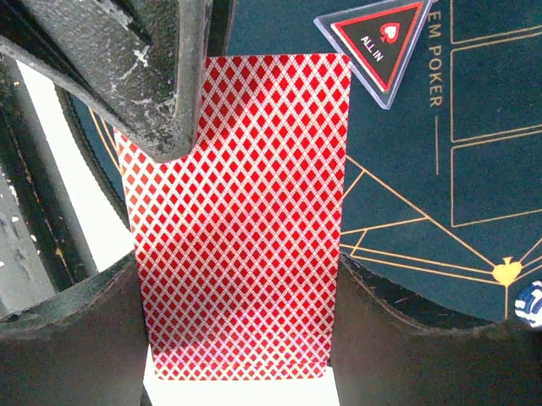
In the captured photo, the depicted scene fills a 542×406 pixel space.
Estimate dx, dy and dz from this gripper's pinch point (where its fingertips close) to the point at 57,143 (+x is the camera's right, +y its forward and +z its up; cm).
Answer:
(-13.0, 8.5, 5.8)

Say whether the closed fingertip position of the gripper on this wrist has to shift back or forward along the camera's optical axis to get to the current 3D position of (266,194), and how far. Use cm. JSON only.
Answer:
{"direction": "back", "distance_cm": 4.3}

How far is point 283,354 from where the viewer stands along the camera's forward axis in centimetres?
12.4

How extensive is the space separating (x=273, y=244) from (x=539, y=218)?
0.861 feet

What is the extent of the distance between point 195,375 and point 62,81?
104mm

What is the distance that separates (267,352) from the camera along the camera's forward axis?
0.124 metres

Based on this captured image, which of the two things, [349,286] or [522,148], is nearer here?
[349,286]

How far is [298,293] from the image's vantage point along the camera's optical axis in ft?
0.296

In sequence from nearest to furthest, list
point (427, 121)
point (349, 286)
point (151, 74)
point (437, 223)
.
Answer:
point (151, 74)
point (349, 286)
point (427, 121)
point (437, 223)

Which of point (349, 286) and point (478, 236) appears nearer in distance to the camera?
point (349, 286)

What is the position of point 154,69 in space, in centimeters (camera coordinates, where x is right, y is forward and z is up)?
(-2.3, 6.9, 2.6)

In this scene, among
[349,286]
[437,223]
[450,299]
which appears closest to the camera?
[349,286]

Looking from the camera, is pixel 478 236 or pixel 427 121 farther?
pixel 478 236

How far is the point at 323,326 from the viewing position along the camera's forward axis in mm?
65

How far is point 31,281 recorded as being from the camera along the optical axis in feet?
0.848

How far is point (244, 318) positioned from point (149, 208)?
0.047m

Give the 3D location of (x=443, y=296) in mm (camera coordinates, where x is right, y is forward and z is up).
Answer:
(134, 296, -73)

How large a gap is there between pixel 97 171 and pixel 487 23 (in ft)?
0.878

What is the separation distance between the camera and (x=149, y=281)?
4.37 inches

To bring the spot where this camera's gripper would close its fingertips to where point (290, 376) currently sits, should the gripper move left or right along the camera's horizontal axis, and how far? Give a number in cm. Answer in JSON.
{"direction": "right", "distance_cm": 1.9}

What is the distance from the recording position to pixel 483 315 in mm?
306

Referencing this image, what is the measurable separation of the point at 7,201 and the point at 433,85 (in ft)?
0.985

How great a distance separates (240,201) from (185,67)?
0.046m

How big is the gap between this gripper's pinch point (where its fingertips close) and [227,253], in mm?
38

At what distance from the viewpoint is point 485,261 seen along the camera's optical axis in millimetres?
291

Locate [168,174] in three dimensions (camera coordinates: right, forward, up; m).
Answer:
(-0.029, 0.101, 0.008)

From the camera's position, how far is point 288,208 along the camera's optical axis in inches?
4.23
